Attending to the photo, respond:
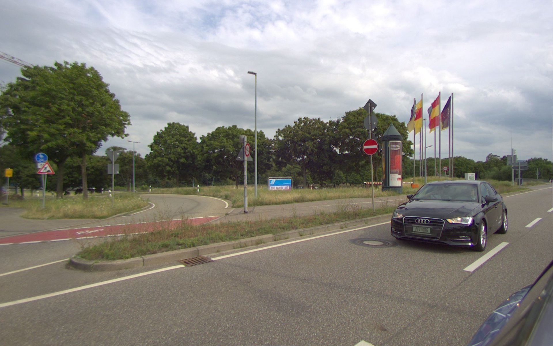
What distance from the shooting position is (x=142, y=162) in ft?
196

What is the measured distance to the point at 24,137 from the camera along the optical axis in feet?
90.7

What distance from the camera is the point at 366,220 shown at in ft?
31.3

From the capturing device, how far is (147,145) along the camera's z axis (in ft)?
179

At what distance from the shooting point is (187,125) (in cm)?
5601

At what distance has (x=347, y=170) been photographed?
50.7 m

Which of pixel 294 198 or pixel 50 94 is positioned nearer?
pixel 294 198

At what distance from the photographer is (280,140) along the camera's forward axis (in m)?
51.8

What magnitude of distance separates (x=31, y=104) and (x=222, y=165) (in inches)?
1149

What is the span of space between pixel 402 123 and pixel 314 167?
53.1 ft

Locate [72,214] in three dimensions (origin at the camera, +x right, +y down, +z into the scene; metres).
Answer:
(-9.90, 2.11, 14.11)

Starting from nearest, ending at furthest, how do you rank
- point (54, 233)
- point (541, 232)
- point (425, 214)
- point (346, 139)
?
1. point (425, 214)
2. point (541, 232)
3. point (54, 233)
4. point (346, 139)

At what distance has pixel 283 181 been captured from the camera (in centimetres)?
7933

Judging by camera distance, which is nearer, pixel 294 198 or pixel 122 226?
pixel 122 226

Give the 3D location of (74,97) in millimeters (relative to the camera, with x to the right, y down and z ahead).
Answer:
(-16569, -5803, 23906)

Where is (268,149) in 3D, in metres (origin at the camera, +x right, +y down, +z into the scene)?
(-0.75, -3.36, 48.95)

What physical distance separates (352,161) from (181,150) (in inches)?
1235

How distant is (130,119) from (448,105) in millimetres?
66605

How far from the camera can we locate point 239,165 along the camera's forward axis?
199 feet

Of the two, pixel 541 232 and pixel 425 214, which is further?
pixel 541 232

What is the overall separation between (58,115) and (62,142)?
13.7 feet

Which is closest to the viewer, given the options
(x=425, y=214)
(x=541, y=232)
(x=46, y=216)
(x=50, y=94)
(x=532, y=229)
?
(x=425, y=214)

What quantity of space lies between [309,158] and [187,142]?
75.7 ft
